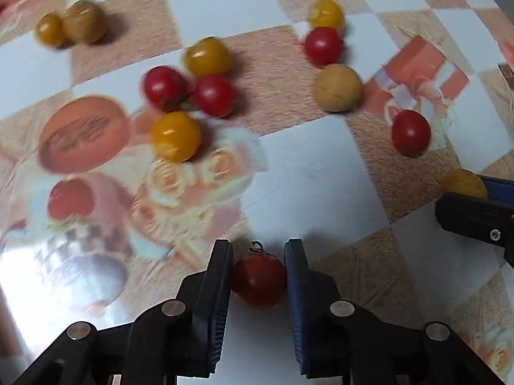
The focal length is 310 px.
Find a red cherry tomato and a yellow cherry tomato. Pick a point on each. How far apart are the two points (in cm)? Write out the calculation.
Red cherry tomato: pixel (214, 92), depth ≈ 13.7 cm
Yellow cherry tomato: pixel (175, 134), depth ≈ 12.8 cm
Difference in the image plane ≈ 2.5 cm
Depth difference = 13.7 - 12.8 = 0.9 cm
Straight-line distance = √(difference in the image plane² + depth difference²) = √(2.5² + 0.9²) = 2.7 cm
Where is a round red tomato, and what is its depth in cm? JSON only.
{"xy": [409, 129], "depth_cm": 14.4}
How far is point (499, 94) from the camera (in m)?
0.19
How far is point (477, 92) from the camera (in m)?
0.18
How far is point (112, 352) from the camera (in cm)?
6.6
